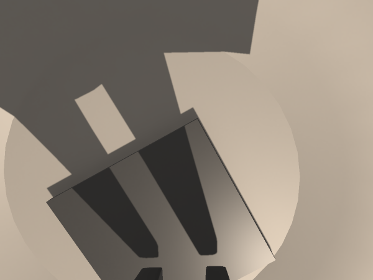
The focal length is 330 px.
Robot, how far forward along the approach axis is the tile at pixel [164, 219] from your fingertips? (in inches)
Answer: 0.3 inches
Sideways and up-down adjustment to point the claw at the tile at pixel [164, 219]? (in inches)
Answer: 0.3 inches left, 0.6 inches up
